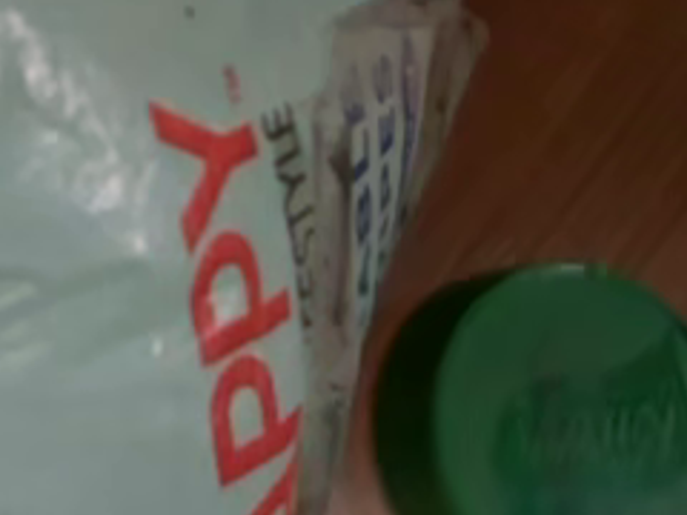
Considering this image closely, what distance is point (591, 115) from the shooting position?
1.067 feet

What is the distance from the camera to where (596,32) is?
33.4 centimetres

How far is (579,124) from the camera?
322mm

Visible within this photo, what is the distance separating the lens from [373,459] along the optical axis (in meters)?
0.266

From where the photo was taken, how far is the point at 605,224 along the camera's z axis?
1.040 feet

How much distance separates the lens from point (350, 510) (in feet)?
0.858

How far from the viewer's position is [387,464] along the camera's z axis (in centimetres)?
26.0

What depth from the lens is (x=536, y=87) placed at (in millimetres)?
319

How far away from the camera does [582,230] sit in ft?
1.027
